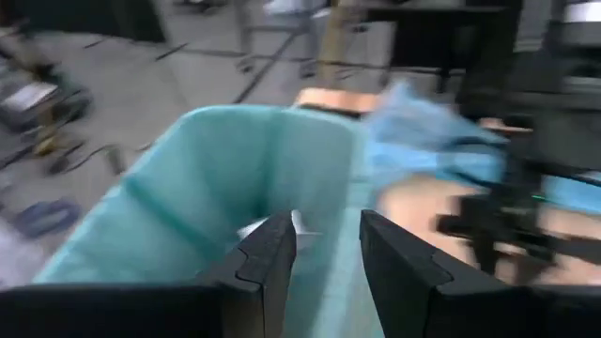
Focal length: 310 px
If I drew a straight line from the spot at x=577, y=85 to the spot at x=444, y=222, how long would it be? I need it in m. Reply in plain English.
The distance from the spot at x=577, y=85 to the spot at x=444, y=222 is 0.212m.
If I drew a straight line from the spot at x=56, y=139 to the spot at x=92, y=162, how long would it be? I need it in m. Reply in plain English.
The distance from the spot at x=56, y=139 to the spot at x=92, y=162 is 0.492m.
If I drew a straight line from the spot at x=216, y=110 to the spot at x=368, y=34, how long would it be? I need it in m. Reply in plain English.
The distance from the spot at x=216, y=110 to the spot at x=368, y=34 is 2.871m.
Is the spot at x=485, y=76 or the spot at x=56, y=139 the nearer one? Reply in plain English.
When the spot at x=485, y=76 and the spot at x=56, y=139 are compared by distance to the camera, the closer is the spot at x=485, y=76.
Which one is more distant from the lens: the spot at x=216, y=110 or the spot at x=444, y=222? Reply in plain English.
Out of the spot at x=216, y=110 and the spot at x=444, y=222, the one further from the camera is the spot at x=444, y=222.
1m: is the spot at x=92, y=162 farther than that from the camera? Answer yes or no.
yes
What depth would a depth sensor at the camera report for the spot at x=577, y=85? I need it in m. Reply in plain English.
In camera coordinates, the spot at x=577, y=85 has a depth of 0.332m.
Looking at this photo, what's the depth of the spot at x=368, y=34? I need it in m. Reply in plain English.
The estimated depth of the spot at x=368, y=34 from the camera is 2.806m.
